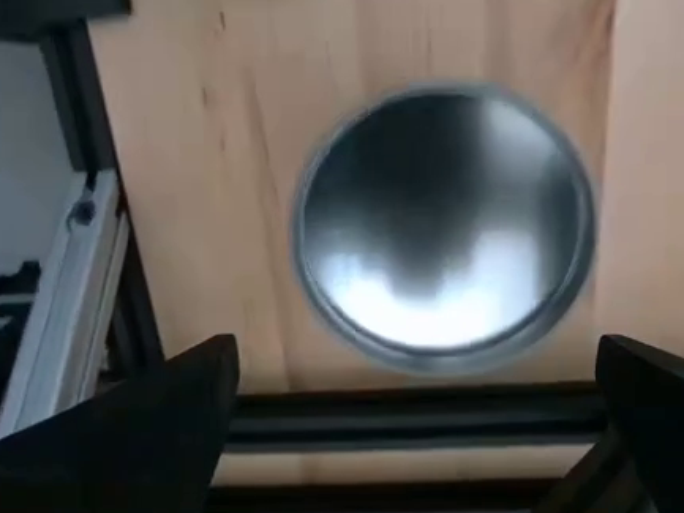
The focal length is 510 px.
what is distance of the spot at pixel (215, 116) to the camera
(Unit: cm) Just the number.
19.5
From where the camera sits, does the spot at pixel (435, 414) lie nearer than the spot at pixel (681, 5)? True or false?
False.
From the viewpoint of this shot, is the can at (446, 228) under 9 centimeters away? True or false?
False.
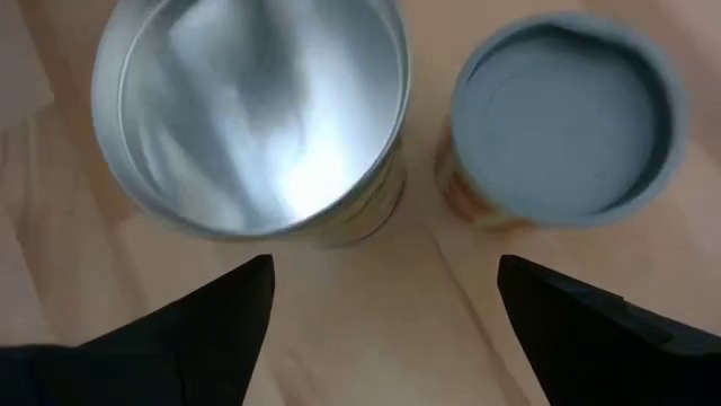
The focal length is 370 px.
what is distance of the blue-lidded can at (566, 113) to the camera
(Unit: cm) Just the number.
11.0
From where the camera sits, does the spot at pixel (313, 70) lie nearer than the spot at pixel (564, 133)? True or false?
True.
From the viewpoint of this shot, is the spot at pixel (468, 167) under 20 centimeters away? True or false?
True.
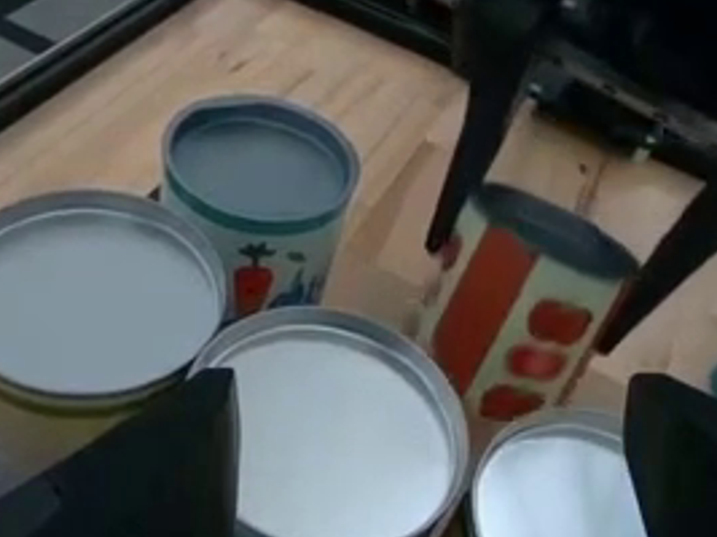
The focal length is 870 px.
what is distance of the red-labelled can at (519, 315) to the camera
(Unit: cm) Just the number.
27.8
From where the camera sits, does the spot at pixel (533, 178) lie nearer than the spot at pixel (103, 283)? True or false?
False.
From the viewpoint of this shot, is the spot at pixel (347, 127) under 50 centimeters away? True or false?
False.
